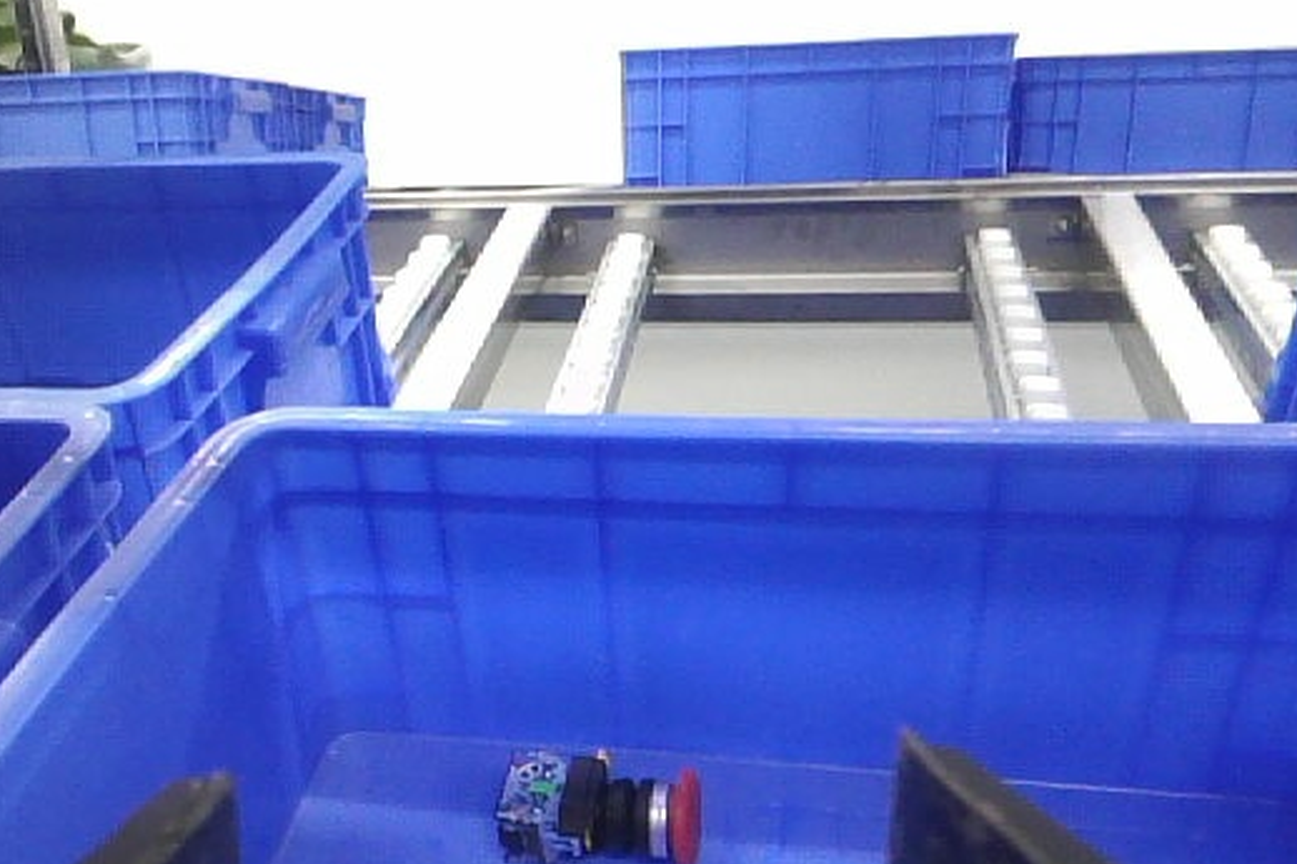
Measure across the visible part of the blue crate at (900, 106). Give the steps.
Physical size ≈ 41.9 cm
Edge pixels: (624, 118), (1007, 105)
Apparent size = √((1007 - 624)² + (118 - 105)²) = 383 px
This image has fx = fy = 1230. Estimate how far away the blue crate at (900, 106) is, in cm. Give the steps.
Distance = focal length · physical size / apparent size = 1230 · 41.9 / 383 = 134.6 cm
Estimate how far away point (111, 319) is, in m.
0.840
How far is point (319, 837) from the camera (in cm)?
50.5
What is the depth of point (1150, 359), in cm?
80.4
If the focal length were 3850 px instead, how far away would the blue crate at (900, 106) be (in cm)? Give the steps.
Distance = focal length · physical size / apparent size = 3850 · 41.9 / 383 = 421.2 cm
